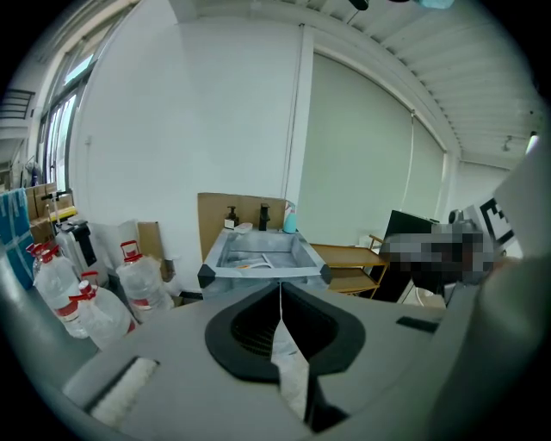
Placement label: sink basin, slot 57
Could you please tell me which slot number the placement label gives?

Slot 57

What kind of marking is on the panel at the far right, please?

A black-and-white square marker pattern

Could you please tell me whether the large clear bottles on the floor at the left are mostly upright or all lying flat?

Mostly upright

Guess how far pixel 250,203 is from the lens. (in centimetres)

85.0cm

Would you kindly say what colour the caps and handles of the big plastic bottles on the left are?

The caps and handles are red.

